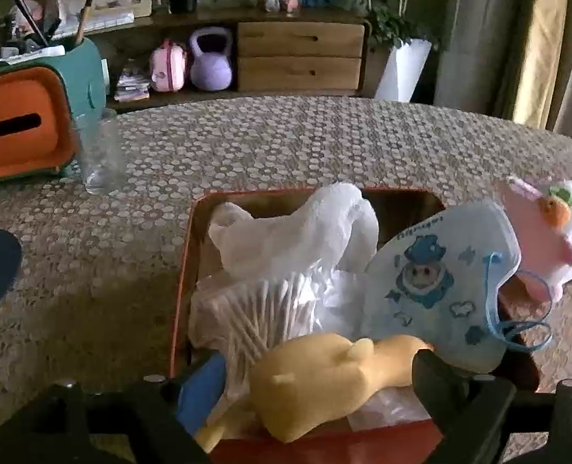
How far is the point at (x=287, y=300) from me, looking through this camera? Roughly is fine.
21 cm
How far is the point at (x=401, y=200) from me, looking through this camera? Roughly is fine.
30 cm
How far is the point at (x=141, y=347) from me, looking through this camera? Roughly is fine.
25 cm
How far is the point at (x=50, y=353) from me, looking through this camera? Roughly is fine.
24 cm
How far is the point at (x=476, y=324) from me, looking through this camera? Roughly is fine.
19 cm
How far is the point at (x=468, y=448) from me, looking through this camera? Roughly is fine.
6 cm
